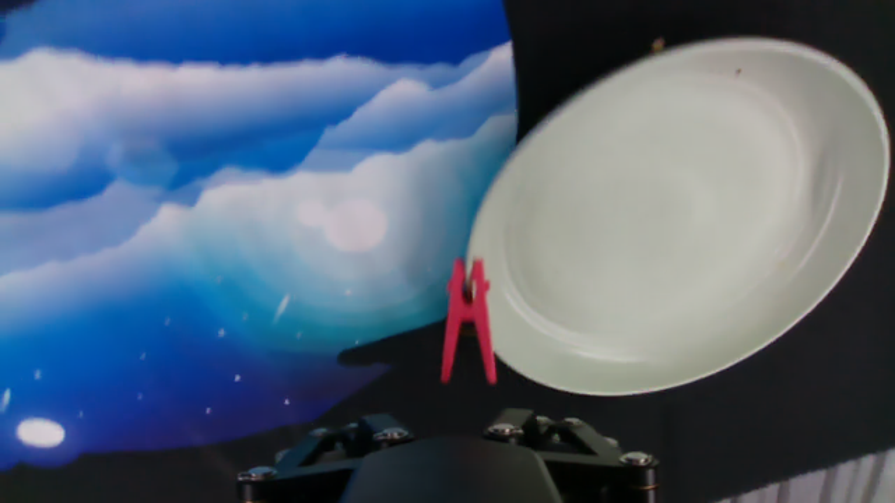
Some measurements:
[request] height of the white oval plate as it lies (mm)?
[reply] 30 mm
